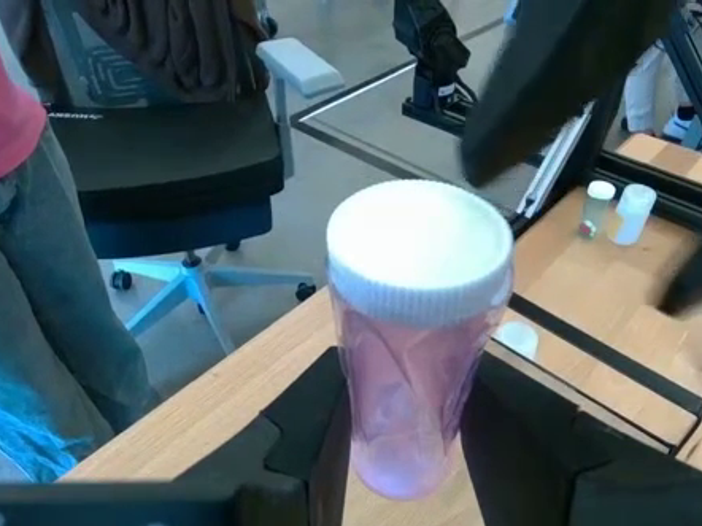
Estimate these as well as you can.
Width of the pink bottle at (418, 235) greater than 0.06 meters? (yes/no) no
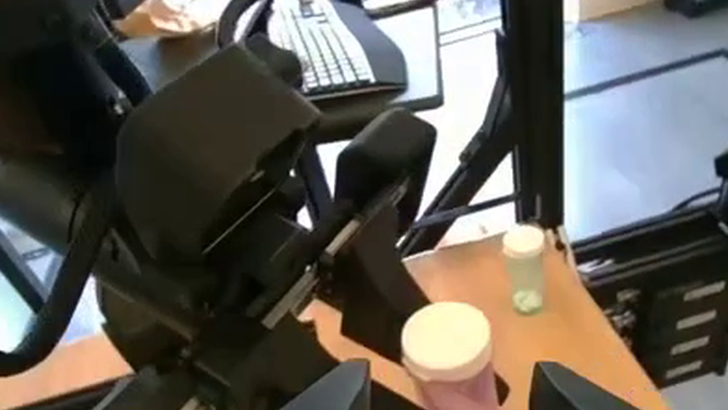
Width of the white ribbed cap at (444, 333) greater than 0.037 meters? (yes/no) no
